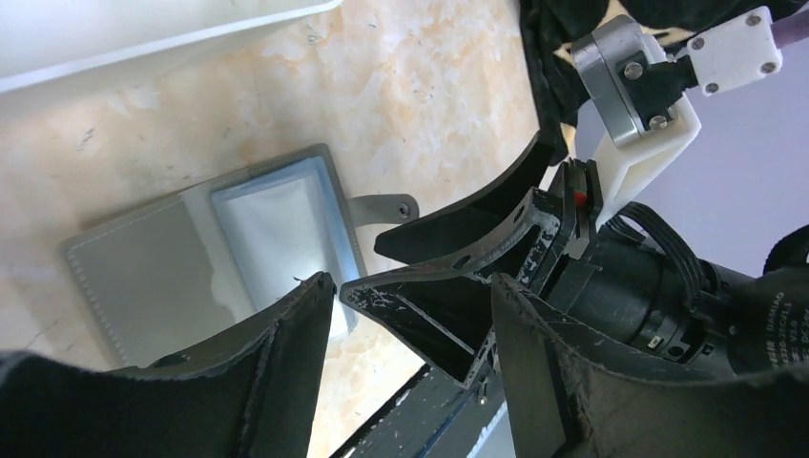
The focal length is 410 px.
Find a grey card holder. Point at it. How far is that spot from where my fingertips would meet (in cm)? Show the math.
Where the fingertips would meet: at (411, 282), depth ≈ 14.9 cm
Grey card holder: at (189, 262), depth ≈ 20.6 cm
Ahead = object depth - fingertip depth = 20.6 - 14.9 = 5.7 cm
Right of the fingertips ≈ -11.2 cm
Down from the fingertips ≈ -0.2 cm
Distance = sqrt(ahead^2 + right^2 + down^2) = sqrt(5.7^2 + (-11.2)^2 + (-0.2)^2) = 12.6 cm
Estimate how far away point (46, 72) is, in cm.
10.3
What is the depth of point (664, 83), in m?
0.13
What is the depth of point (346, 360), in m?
0.29
